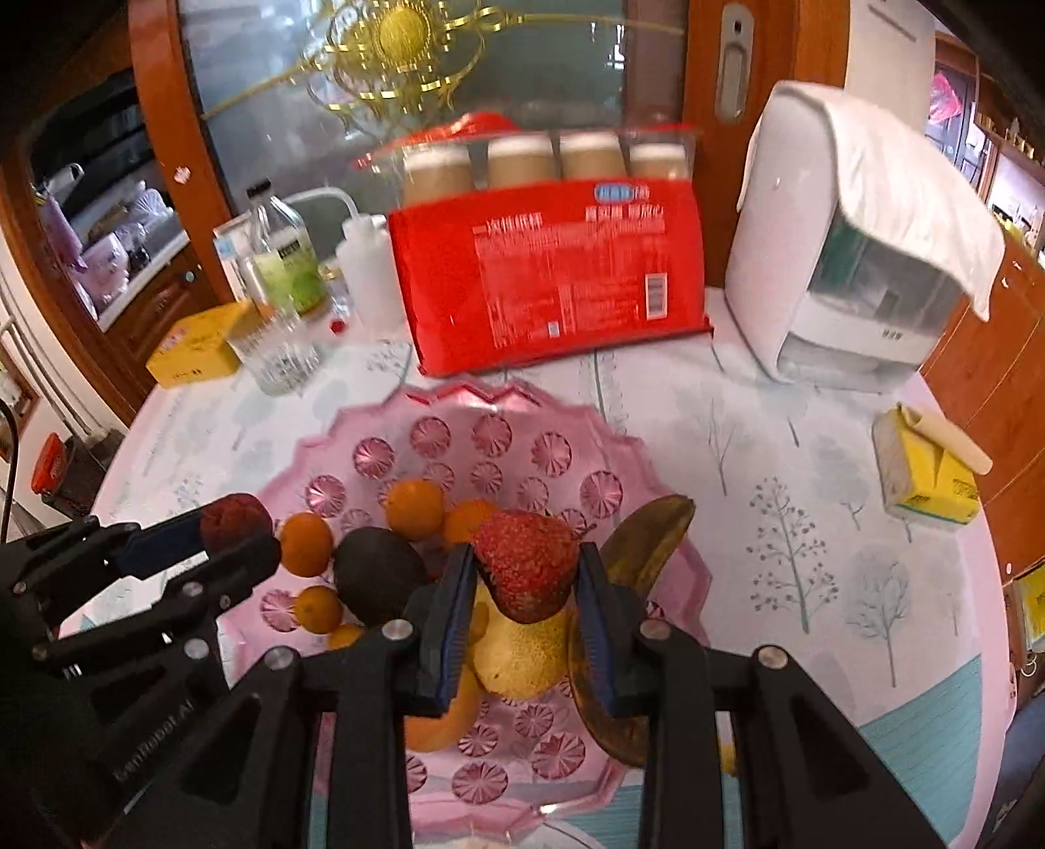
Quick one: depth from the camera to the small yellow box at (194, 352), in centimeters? Approximately 36.5 cm.
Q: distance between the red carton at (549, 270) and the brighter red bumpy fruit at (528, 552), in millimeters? Best guess: 260 mm.
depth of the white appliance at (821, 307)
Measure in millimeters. Approximately 248 mm.
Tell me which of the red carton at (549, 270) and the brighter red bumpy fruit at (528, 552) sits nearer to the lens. I'd say the brighter red bumpy fruit.
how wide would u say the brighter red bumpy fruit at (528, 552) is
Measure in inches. 1.1 in wide.
